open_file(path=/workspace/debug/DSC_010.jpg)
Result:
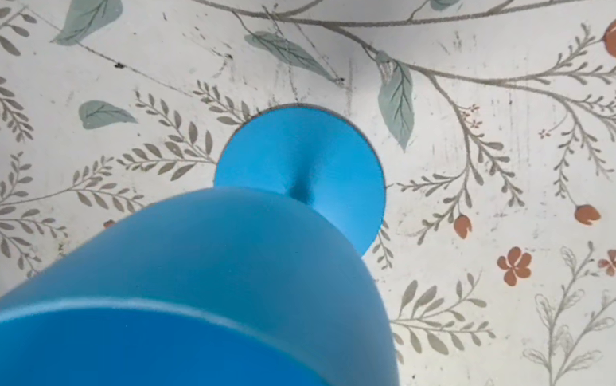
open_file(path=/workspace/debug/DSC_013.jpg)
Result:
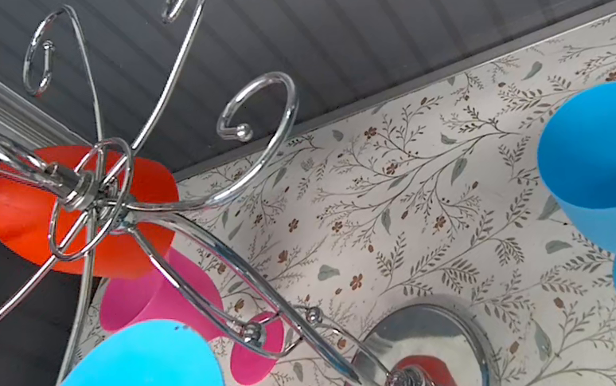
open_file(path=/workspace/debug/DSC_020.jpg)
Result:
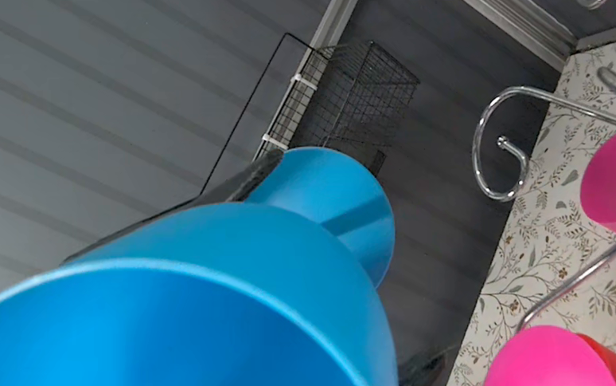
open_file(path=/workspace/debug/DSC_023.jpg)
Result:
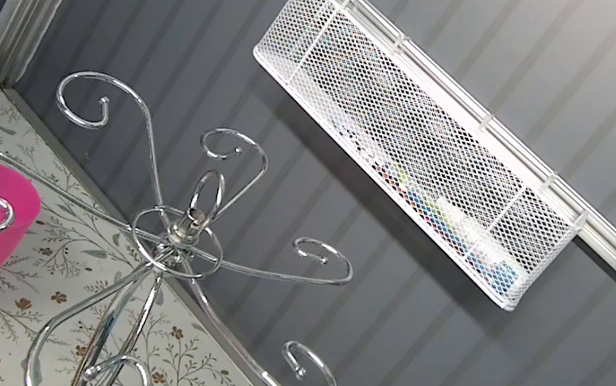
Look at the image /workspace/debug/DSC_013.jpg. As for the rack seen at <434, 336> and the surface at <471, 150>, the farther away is the surface at <471, 150>.
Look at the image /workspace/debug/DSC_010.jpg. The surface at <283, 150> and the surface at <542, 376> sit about 6in from each other.
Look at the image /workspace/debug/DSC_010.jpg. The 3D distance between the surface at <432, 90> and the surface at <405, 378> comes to 5in.
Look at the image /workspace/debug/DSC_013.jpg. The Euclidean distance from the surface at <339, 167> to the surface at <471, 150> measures 7in.
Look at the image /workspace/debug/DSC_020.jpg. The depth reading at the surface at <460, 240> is 33in.
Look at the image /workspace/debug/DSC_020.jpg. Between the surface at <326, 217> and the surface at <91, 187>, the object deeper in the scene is the surface at <91, 187>.
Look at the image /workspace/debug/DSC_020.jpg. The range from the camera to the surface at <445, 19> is 33in.
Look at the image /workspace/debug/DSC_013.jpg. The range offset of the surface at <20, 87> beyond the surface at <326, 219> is 9in.
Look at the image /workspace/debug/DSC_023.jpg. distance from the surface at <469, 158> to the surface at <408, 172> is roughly 3in
